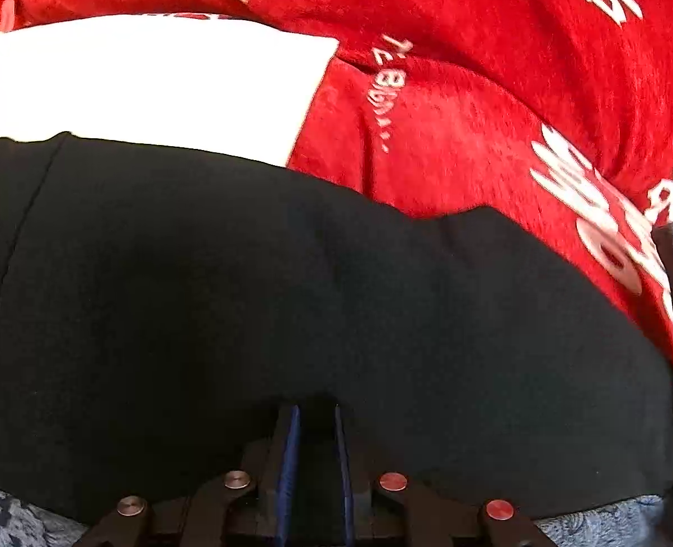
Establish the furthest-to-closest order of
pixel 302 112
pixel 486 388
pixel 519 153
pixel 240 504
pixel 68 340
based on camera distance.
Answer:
pixel 519 153 > pixel 302 112 > pixel 486 388 > pixel 68 340 > pixel 240 504

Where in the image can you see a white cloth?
(119,89)

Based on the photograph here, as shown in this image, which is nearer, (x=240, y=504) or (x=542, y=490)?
(x=240, y=504)

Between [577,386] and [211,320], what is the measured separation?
16.6cm

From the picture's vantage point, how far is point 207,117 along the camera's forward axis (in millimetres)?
198

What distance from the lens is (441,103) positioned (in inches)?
13.46

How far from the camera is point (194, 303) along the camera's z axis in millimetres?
112

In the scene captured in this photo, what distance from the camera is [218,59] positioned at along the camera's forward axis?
236 millimetres

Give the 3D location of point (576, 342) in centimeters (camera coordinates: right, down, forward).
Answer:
(12.2, 3.0, 14.1)

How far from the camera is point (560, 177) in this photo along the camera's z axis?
326 mm

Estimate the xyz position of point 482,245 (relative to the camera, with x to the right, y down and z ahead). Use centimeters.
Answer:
(7.0, -1.5, 15.7)

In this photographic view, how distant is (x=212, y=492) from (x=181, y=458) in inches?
1.42

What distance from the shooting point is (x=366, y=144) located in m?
0.264

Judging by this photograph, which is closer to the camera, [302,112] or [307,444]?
[307,444]

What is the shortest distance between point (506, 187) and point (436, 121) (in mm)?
103

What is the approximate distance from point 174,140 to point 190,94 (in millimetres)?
52

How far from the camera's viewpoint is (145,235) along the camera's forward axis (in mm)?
114

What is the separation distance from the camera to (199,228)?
0.397 ft
